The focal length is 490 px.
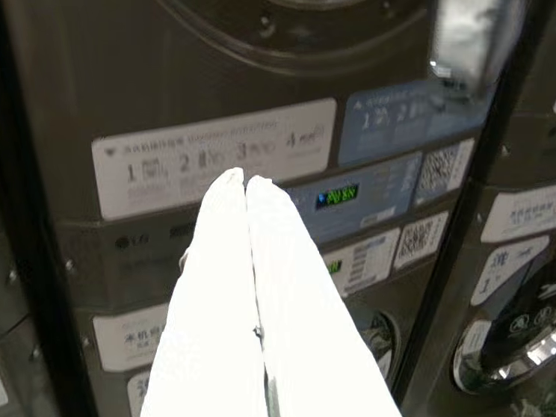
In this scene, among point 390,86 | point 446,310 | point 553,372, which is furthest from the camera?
point 553,372

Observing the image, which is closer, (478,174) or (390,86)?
(390,86)

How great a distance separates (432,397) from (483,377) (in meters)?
0.15

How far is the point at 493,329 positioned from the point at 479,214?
15.31 inches

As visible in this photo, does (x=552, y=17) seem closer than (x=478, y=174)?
Yes

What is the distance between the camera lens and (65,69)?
420 mm

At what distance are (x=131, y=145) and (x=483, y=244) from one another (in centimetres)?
75.1

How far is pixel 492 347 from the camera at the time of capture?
4.186 feet

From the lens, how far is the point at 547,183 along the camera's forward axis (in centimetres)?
96.0

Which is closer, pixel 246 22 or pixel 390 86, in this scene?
pixel 246 22

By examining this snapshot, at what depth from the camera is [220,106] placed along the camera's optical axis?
52.0 centimetres

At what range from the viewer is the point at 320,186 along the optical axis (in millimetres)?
666

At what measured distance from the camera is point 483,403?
145.5 cm

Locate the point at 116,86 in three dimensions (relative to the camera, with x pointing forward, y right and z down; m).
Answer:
(0.450, -0.151, -0.115)

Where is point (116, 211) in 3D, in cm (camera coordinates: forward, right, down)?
(51.9, -17.5, 0.3)

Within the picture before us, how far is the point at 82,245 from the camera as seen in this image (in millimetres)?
534

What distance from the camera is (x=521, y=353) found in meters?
1.40

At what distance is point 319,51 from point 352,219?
26.3 centimetres

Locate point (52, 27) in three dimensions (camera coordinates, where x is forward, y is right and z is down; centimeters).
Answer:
(40.0, -19.1, -15.5)

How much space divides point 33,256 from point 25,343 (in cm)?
11.5

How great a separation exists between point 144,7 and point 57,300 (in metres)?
0.39

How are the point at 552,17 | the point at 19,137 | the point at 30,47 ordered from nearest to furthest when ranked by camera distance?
the point at 30,47
the point at 19,137
the point at 552,17

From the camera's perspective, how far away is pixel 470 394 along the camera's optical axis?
1368 mm
